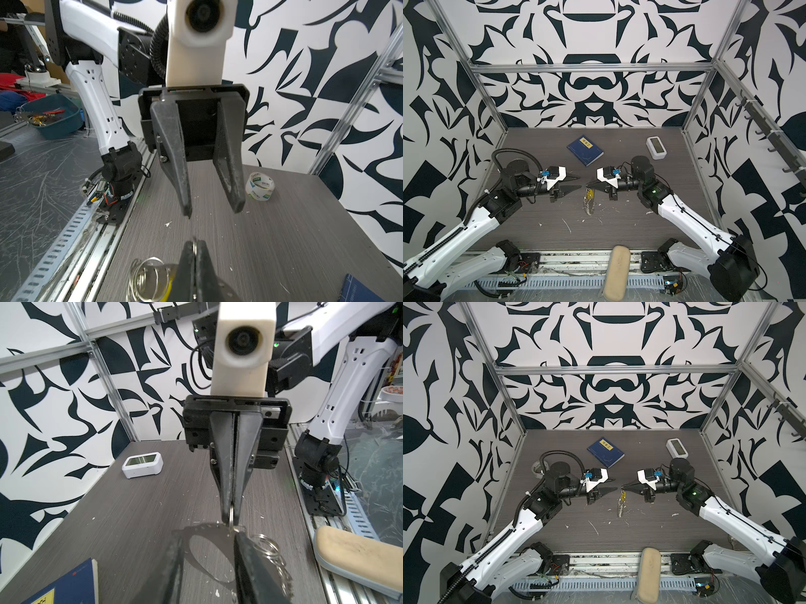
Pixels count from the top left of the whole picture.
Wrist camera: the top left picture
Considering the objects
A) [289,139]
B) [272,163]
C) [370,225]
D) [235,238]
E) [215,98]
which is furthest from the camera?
[272,163]

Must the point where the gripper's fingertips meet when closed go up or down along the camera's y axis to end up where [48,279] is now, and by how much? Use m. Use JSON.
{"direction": "down", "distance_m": 0.170}

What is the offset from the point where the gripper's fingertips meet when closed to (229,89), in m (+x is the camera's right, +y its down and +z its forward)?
(0.031, -0.106, 0.069)

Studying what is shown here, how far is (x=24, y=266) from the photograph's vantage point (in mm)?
303

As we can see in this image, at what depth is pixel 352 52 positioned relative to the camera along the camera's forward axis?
1.955ft

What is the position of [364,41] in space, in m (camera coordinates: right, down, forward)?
(0.530, -0.335, 0.580)

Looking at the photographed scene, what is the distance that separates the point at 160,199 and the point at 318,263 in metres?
0.441

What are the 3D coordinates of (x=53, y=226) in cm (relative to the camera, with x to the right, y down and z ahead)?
(-34.1, 16.2, 37.2)

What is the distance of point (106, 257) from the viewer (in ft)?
1.139

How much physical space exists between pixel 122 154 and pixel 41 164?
0.335 metres

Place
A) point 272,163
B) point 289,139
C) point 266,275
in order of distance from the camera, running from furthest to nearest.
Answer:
point 272,163
point 289,139
point 266,275

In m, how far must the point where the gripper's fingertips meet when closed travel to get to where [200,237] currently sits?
0.364

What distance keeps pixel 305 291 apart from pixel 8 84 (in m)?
1.810

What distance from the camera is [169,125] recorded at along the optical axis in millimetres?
125

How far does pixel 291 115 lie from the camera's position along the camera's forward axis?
27.79 inches

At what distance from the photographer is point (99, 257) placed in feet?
1.129

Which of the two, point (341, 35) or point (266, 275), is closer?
point (266, 275)

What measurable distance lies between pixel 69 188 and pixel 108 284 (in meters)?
0.281

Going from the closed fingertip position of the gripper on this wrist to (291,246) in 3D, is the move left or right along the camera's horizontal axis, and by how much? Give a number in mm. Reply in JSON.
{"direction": "right", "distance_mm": 242}

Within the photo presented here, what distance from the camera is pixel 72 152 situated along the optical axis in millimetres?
582

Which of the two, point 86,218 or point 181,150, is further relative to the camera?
point 86,218

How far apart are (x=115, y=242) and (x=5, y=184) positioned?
0.356m

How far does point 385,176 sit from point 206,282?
2.467ft

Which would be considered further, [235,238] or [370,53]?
[370,53]

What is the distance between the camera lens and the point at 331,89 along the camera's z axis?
0.655 meters

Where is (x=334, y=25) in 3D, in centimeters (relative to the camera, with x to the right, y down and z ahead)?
(41.9, -37.2, 55.9)

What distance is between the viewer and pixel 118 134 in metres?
0.399
